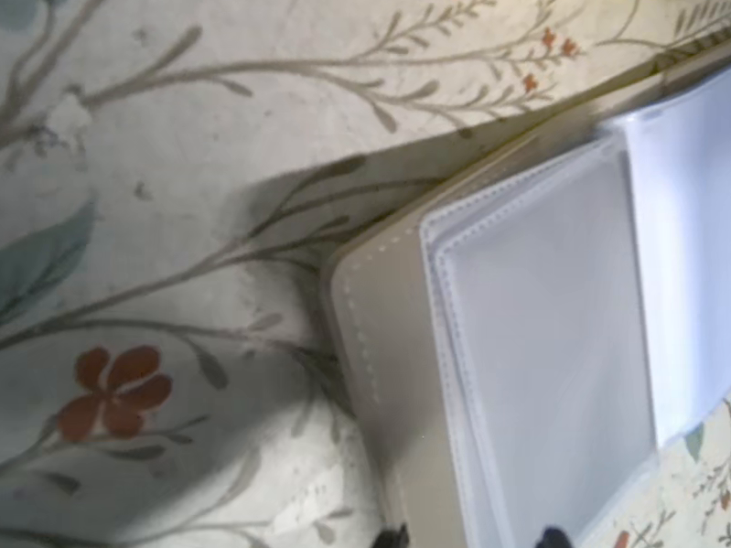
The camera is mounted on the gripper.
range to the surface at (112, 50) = 91 mm.
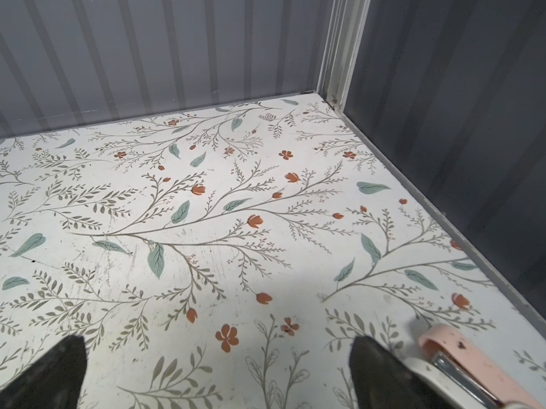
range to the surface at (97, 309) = 196 mm.
